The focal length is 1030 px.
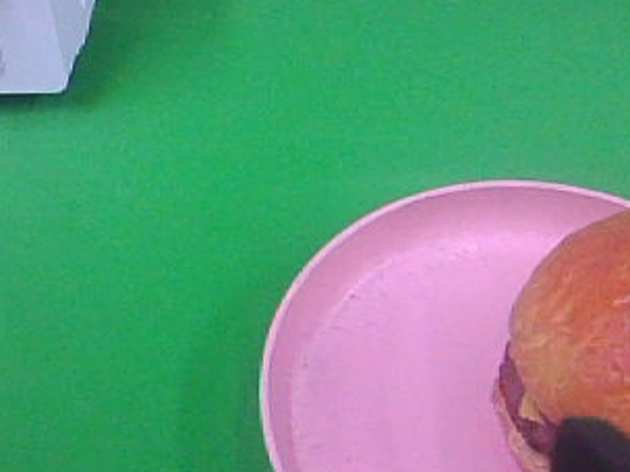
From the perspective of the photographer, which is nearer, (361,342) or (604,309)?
(604,309)

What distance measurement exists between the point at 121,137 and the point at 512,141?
0.192m

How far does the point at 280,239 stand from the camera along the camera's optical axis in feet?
1.529

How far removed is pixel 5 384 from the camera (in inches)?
16.38

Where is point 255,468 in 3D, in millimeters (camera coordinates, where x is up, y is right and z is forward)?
(-88, -22, 391)

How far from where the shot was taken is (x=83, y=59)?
551mm

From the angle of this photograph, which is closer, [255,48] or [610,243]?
[610,243]

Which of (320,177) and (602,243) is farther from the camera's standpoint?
(320,177)

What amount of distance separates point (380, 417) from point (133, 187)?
0.168 m

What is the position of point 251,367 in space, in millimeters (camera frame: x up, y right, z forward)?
(-53, -26, 421)

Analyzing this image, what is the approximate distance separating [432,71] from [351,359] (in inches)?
7.43

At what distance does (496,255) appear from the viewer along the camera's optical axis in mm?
458

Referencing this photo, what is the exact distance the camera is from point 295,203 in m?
0.480

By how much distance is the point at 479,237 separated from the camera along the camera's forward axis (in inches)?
18.25

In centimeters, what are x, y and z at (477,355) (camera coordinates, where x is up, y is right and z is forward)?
(-4.8, 6.5, 42.4)

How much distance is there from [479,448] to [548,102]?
8.05 inches

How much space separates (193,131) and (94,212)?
6.9 cm

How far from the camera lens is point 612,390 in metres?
0.297

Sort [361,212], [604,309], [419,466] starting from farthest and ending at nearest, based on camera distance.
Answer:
[361,212] → [419,466] → [604,309]

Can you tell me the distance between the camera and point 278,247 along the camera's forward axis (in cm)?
46.3

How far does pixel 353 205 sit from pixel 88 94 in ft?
0.515

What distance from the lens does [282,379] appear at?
1.321 feet

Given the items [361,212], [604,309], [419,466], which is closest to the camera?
[604,309]
